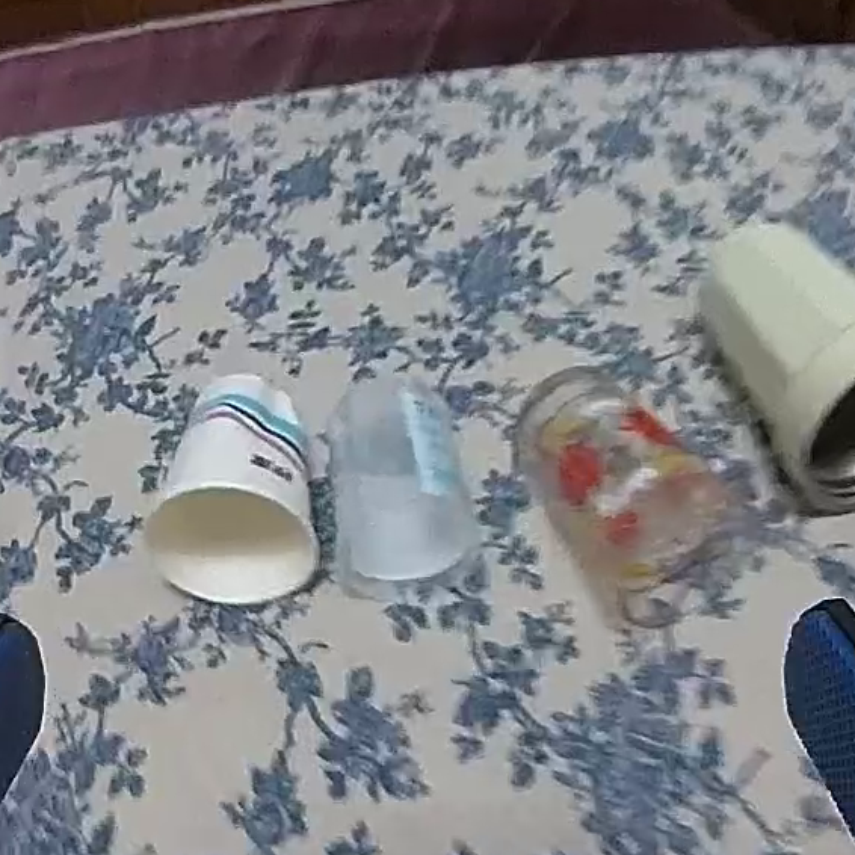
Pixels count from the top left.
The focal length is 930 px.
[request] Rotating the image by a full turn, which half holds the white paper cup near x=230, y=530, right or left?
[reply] left
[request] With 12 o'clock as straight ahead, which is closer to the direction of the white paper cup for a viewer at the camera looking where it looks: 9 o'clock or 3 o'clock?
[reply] 9 o'clock
